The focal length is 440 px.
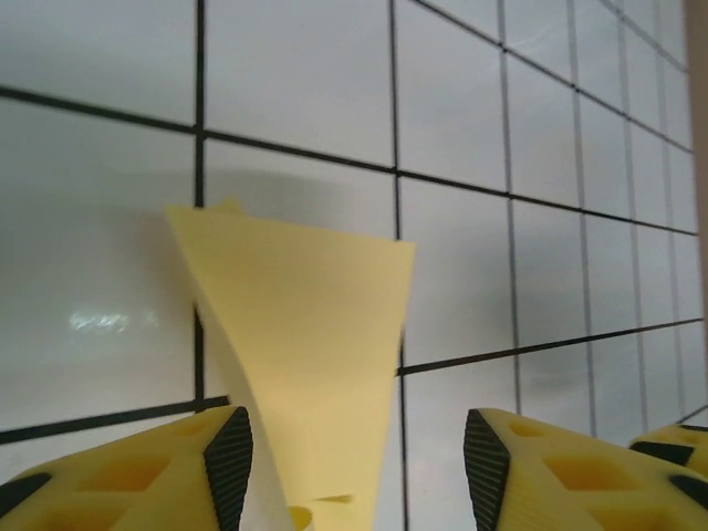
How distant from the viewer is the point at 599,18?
38.5 centimetres

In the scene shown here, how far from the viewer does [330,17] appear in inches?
7.97

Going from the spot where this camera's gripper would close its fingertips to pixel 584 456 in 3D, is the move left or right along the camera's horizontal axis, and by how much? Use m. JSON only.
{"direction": "right", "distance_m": 0.036}

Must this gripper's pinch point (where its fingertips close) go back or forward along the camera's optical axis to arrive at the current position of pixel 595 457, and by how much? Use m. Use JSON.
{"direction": "back", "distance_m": 0.024}

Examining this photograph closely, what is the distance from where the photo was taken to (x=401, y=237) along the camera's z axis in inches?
8.73

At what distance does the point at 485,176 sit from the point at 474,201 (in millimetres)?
21

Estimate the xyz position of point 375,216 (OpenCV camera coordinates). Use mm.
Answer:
(11, -25, 212)

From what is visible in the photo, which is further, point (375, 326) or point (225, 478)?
point (375, 326)

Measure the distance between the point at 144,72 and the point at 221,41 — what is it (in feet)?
0.114

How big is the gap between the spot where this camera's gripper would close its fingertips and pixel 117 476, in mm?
46

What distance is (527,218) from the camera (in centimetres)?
29.3

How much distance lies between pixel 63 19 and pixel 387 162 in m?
0.139

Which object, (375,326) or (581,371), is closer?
(375,326)

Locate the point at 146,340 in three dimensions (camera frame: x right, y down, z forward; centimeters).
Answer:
(-6.9, 2.4, 14.7)

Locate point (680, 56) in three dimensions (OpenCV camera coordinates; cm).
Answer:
(39.6, -25.4, 52.2)

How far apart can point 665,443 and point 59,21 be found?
0.265 meters

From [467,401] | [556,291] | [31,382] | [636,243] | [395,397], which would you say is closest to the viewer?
[31,382]

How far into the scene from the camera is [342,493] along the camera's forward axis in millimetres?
161

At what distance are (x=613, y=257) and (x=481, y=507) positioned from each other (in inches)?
13.99

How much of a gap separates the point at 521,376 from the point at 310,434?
0.177 m

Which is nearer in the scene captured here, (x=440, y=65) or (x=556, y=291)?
(x=440, y=65)

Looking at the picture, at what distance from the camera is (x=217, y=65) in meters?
0.168

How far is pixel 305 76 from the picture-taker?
192 mm

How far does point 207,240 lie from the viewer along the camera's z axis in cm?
13.2

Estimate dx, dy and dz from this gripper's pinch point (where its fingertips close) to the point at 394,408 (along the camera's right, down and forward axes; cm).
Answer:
(1.9, 3.4, 11.8)

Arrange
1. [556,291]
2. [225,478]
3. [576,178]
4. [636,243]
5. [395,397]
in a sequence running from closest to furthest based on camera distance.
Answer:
[225,478]
[395,397]
[556,291]
[576,178]
[636,243]

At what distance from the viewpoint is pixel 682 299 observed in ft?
1.546
